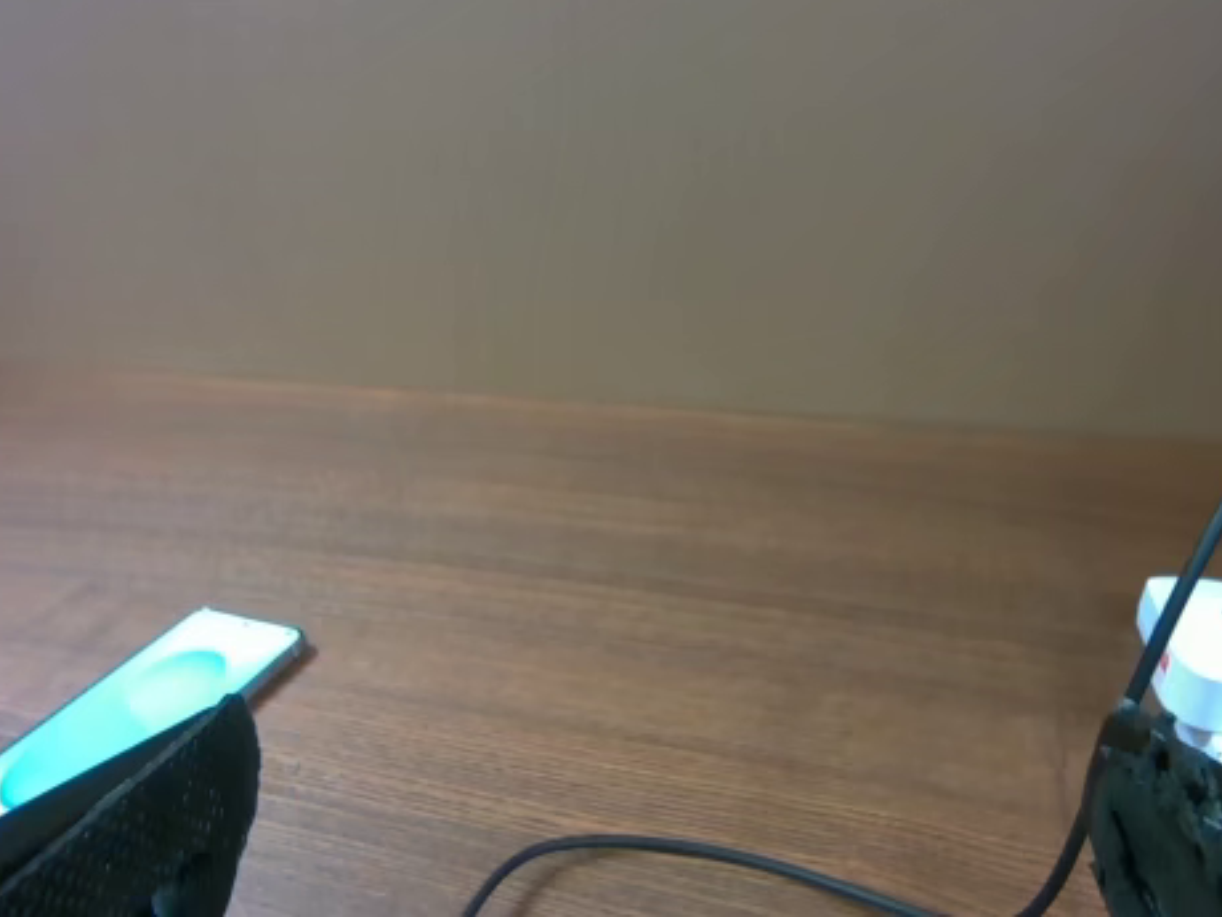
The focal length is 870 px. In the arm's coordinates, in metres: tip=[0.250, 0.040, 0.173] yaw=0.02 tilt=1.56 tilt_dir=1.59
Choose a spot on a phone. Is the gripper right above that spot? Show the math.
Phone: at (219, 655)
Where the gripper would land: below the image
Error right in the image ≈ -0.207 m
Error up in the image ≈ 0.231 m
Image right, in the arm's axes = (cos(yaw), sin(yaw)) = (cos(0.02), sin(0.02)) = (1.000, 0.020)
Image up, in the arm's axes = (-sin(yaw), cos(yaw)) = (-0.020, 1.000)
Move = error right · image right + error up · image up = -0.207 · (1.000, 0.020) + 0.231 · (-0.020, 1.000) = (-0.212, 0.227) m
Goal = tip + move = (0.250, 0.040) + (-0.212, 0.227) = (0.038, 0.267) m
Length of the move = √((-0.212)² + 0.227²) = 0.311 m
Lined up (within 0.02 m)? 0.311 ≥ 0.02, so no
